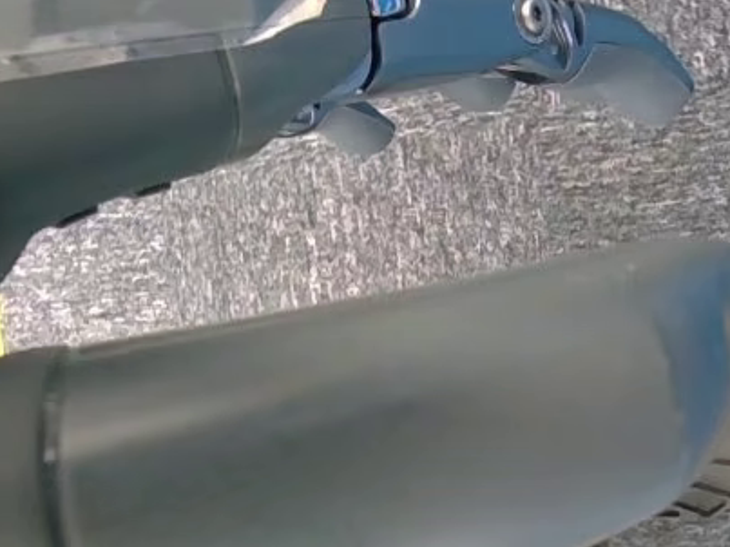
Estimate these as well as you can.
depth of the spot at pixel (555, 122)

About 0.660 meters.

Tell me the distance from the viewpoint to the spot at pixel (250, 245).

The spot at pixel (250, 245) sits about 0.806 meters away.

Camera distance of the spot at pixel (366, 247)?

I'd estimate 0.743 meters.

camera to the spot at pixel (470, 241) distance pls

Somewhere near 0.695 meters.

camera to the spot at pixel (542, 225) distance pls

Around 0.665 meters.

